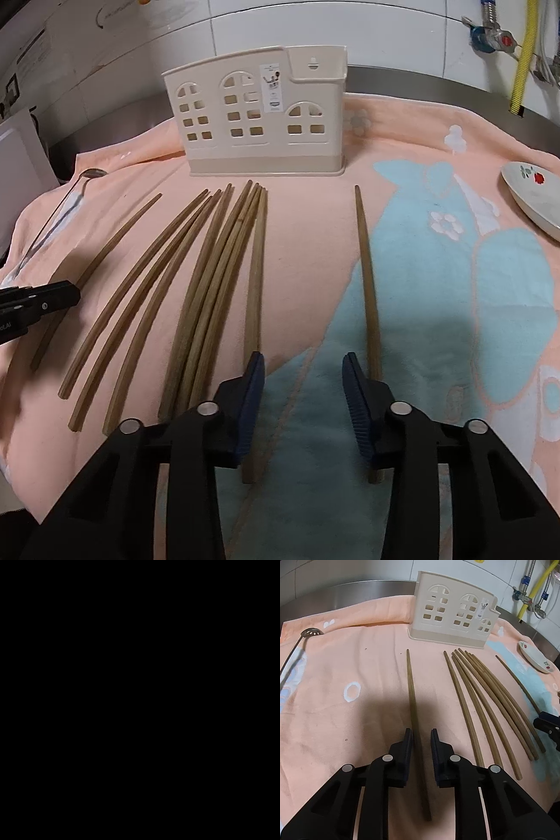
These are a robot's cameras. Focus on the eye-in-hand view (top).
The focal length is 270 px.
**Question:** I'd like the distance from the camera to the cream utensil holder at column 258, row 117. Answer in cm. Format: JSON
**Answer:** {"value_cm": 22.8}

**Question:** Give me the depth of the spot at pixel column 428, row 178. Answer in cm. Format: JSON
**Answer:** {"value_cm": 25.2}

**Question:** Tell me the distance from the viewpoint to the spot at pixel column 449, row 439. Answer in cm. Format: JSON
**Answer:** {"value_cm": 5.9}

**Question:** Could you estimate how far the spot at pixel column 221, row 431 is from the camera? Answer in cm. Format: JSON
**Answer:** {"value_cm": 7.0}

**Question:** farther from camera: the spot at pixel column 187, row 423 than the spot at pixel column 459, row 422? Format: JSON
**Answer:** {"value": false}

